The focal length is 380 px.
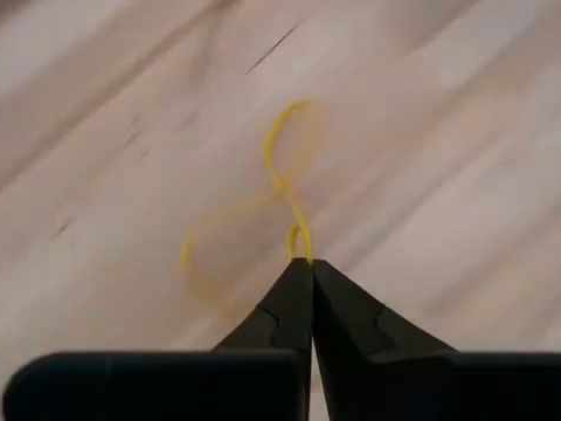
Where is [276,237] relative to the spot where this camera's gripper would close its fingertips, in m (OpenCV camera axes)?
(-0.011, -0.010, 0.034)

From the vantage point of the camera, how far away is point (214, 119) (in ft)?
0.477

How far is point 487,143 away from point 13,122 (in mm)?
184

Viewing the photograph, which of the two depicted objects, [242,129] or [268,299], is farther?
[242,129]

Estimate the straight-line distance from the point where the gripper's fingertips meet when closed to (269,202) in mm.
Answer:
44

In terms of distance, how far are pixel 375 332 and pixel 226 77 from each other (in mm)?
116

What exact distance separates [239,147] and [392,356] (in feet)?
0.346

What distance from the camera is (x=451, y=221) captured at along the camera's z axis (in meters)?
0.149

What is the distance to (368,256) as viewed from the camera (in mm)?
146

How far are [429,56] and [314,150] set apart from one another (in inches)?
2.40

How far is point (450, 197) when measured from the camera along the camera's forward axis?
14.9cm

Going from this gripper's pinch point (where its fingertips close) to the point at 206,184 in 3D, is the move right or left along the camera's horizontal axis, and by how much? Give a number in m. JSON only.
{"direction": "left", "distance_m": 0.037}

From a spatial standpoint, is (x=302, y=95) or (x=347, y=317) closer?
(x=347, y=317)

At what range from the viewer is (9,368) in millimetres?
134

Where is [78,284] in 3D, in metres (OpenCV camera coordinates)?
(-0.074, 0.027, 0.138)

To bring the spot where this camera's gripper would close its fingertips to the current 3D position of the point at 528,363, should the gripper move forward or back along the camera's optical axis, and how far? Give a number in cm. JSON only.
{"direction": "back", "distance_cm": 7.5}

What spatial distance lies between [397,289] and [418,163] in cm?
5.0

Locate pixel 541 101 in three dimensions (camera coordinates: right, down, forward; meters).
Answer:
(0.107, -0.045, 0.155)

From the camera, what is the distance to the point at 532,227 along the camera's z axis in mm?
151

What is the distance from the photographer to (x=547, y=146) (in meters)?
0.153

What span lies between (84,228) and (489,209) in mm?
156

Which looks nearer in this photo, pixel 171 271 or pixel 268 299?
pixel 268 299

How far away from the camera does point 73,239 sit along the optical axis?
0.139 m

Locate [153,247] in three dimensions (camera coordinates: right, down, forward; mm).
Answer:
(-47, 14, 140)

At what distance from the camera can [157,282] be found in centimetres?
14.0
